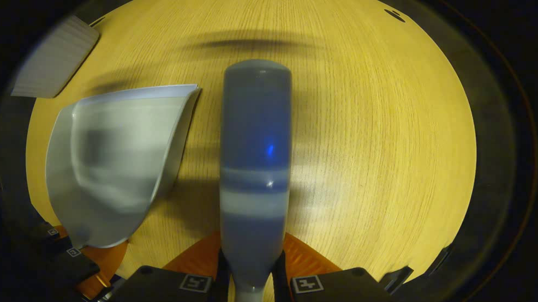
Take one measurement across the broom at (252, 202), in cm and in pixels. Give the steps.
Actual size ≈ 3.4 cm
Endpoints: (219, 202), (287, 203)
Size in pixels = √((287 - 219)² + (203 - 202)²) = 68 px
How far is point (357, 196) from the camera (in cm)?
12.4
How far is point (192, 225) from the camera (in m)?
0.137
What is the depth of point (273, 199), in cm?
8.0
